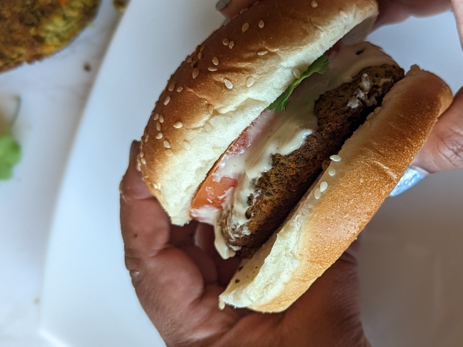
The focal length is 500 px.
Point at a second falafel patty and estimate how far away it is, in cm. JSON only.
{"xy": [310, 155], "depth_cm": 17.3}
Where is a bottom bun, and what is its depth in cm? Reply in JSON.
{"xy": [342, 197], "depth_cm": 15.6}
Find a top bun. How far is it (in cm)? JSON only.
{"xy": [239, 83], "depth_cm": 15.9}
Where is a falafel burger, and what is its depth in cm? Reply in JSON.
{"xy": [286, 137], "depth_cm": 17.2}
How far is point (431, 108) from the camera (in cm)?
16.1
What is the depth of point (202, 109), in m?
0.16
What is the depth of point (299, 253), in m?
0.16
